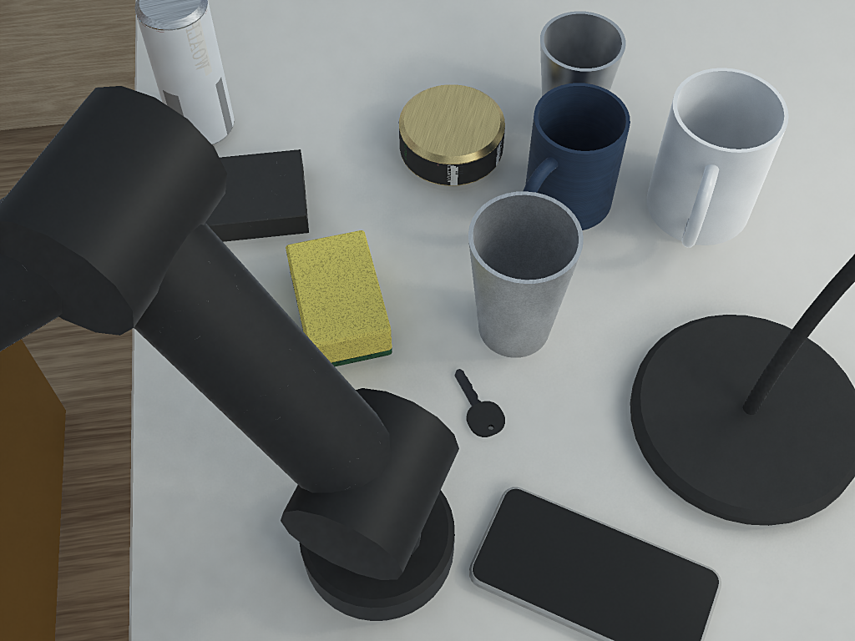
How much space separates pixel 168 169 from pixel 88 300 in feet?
0.215

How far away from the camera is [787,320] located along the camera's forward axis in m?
0.786

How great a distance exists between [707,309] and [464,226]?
195 millimetres

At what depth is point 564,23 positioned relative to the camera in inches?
33.10

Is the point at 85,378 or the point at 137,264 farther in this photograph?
the point at 85,378

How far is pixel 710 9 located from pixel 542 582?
566mm

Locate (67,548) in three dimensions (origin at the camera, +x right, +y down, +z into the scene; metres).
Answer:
(-0.536, 0.340, 1.582)

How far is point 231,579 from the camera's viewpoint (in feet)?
2.237

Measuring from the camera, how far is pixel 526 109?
0.899 metres

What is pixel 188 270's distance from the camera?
469 millimetres

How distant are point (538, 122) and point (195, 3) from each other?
26.4cm

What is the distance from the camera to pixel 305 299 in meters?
0.755

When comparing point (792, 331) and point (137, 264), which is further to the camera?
point (792, 331)

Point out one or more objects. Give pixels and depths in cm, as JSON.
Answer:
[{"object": "key", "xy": [480, 411], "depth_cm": 74.3}, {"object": "can", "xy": [452, 134], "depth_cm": 83.8}]

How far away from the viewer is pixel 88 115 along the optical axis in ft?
1.491

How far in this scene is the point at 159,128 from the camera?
1.486ft

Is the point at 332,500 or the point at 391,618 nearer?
the point at 332,500

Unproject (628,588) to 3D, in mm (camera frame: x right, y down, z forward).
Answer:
(127, 169, 670)
